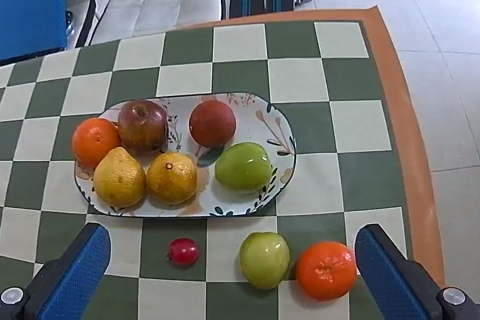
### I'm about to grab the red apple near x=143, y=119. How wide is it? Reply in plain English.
I'd say 5.8 cm.

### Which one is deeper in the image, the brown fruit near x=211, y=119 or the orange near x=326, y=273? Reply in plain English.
The brown fruit is the farther one.

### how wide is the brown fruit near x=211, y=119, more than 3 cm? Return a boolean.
True

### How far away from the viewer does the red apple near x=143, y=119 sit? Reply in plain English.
Its depth is about 37.0 cm.

